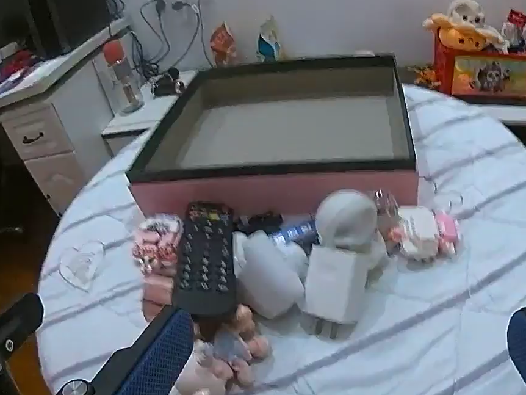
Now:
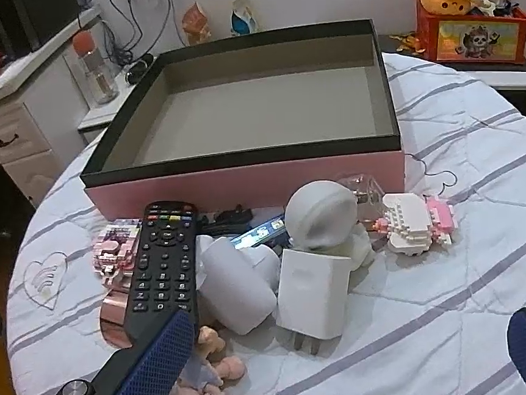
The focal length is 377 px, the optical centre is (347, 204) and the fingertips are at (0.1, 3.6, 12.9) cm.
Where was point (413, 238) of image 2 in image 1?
[422, 246]
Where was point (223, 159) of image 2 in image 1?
[257, 169]
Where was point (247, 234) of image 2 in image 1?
[278, 233]
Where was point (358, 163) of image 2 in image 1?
[377, 180]
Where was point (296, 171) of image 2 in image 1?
[322, 184]
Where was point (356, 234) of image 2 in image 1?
[374, 239]
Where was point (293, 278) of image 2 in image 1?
[320, 270]
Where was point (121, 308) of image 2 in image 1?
[165, 288]
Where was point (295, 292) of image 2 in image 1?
[320, 282]
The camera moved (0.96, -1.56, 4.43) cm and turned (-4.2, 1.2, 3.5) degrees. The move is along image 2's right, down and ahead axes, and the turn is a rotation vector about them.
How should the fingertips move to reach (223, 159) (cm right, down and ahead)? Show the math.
Same point in image 1: (257, 169)
Lens distortion: too large to triangulate
Depth by eye ≈ 27.1 cm
Right of the camera ≈ -9.3 cm
Down from the camera ≈ -3.3 cm
From the fingertips = (right, down, depth) - fingertips = (-9.3, -3.3, 27.1) - (0.1, 3.6, 12.9) = (-9.4, -6.9, 14.2) cm
If I closed now, would that point be between the fingertips? no
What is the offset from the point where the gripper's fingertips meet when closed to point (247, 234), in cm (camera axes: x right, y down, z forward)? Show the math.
Same point in image 1: (278, 233)
Lens distortion: too large to triangulate
Depth by eye ≈ 26.8 cm
Right of the camera ≈ -7.3 cm
Down from the camera ≈ 2.2 cm
From the fingertips = (right, down, depth) - fingertips = (-7.3, 2.2, 26.8) - (0.1, 3.6, 12.9) = (-7.4, -1.4, 13.9) cm
If I closed now, would that point be between the fingertips? no
